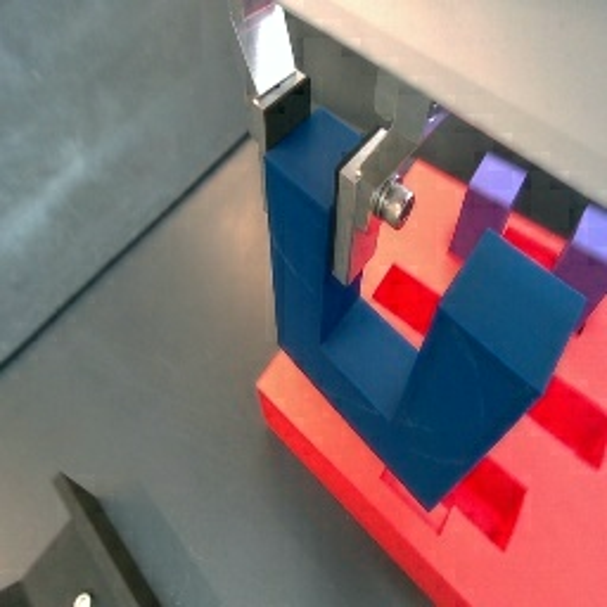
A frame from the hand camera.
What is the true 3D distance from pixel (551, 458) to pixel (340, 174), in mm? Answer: 212 mm
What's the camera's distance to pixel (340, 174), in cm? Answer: Pixel (340, 174) sits about 11.3 cm away.
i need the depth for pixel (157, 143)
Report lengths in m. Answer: I'd estimate 0.417 m.
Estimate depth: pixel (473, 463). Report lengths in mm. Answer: It's roughly 128 mm from the lens.
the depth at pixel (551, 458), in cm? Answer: About 22.8 cm from the camera.
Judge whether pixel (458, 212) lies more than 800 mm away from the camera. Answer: no
